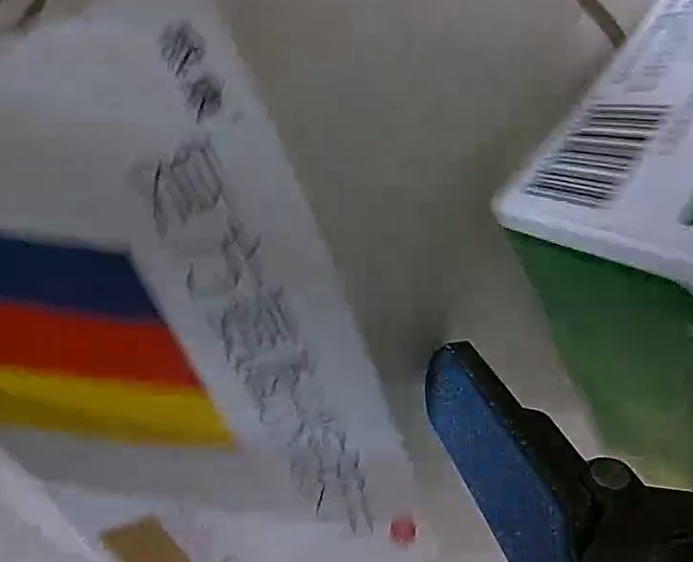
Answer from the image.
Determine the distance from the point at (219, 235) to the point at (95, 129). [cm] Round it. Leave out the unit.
3
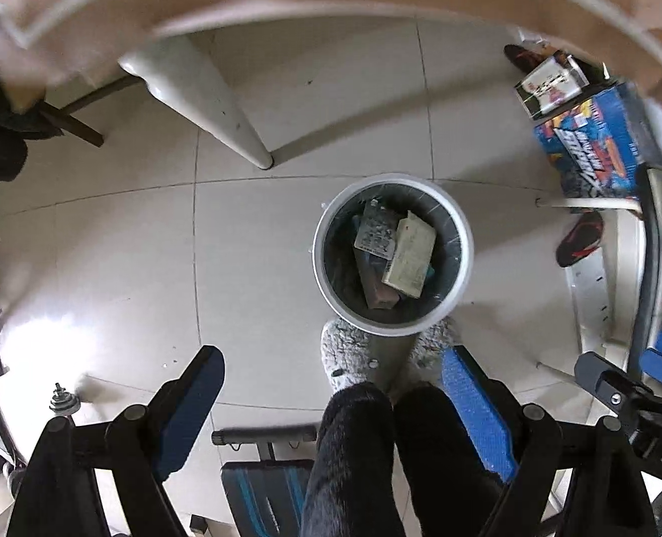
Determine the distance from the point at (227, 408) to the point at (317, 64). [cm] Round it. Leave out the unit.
98
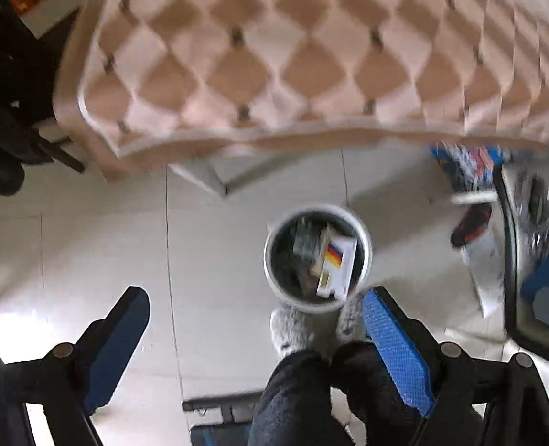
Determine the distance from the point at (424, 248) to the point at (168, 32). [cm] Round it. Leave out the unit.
99
